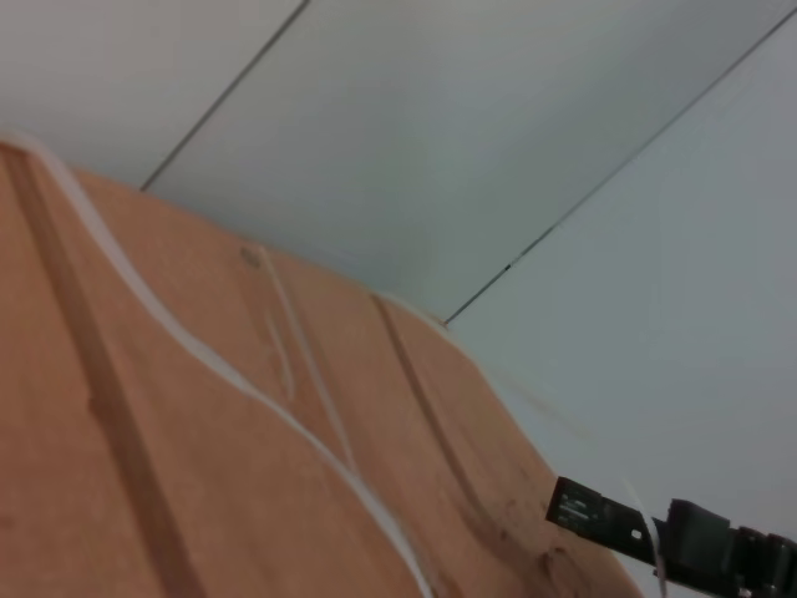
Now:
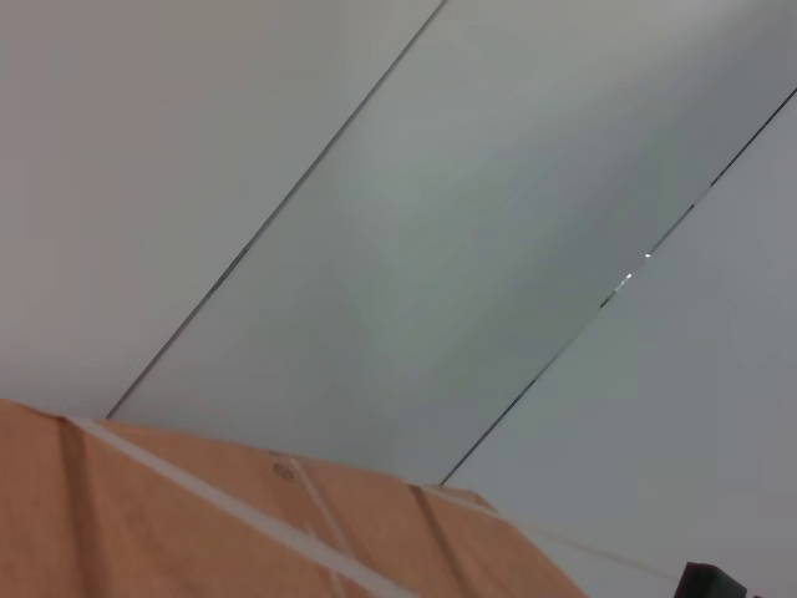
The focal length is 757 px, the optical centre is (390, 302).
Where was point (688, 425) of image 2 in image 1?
[748, 242]
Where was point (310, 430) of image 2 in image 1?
[356, 215]
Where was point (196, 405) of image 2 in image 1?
[243, 172]
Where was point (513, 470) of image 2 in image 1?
[556, 278]
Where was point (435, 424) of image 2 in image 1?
[482, 224]
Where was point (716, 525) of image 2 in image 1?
[762, 342]
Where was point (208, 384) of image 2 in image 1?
[256, 151]
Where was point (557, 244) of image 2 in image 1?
[639, 35]
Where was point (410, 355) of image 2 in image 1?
[466, 146]
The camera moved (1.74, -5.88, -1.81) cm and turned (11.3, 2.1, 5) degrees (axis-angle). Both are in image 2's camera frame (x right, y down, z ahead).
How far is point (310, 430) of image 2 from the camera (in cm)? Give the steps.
In image 1: (356, 215)
Lens distortion: small
Without the rotation = (356, 215) rotated by (-11.3, -2.1, -5) degrees = (327, 369)
Shift in y = 369 - 430 = -61 px
Pixels from centre = 369 - 302 = 67 px
Depth = (focal length × move down - pixels from centre × move ahead) / shift = (757 × (-5.88) - 67 × (-1.81)) / (-61) = (-4451.16 - (-121.27)) / (-61) = -4329.89 / (-61) = 71.0 cm
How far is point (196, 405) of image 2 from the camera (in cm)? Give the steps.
In image 1: (243, 172)
Lens distortion: small
Without the rotation = (243, 172) rotated by (-11.3, -2.1, -5) degrees = (212, 336)
Shift in y = 336 - 405 = -69 px
Pixels from centre = 336 - 302 = 34 px
Depth = (focal length × move down - pixels from centre × move ahead) / shift = (757 × (-5.88) - 34 × (-1.81)) / (-69) = (-4451.16 - (-61.54)) / (-69) = -4389.62 / (-69) = 63.6 cm
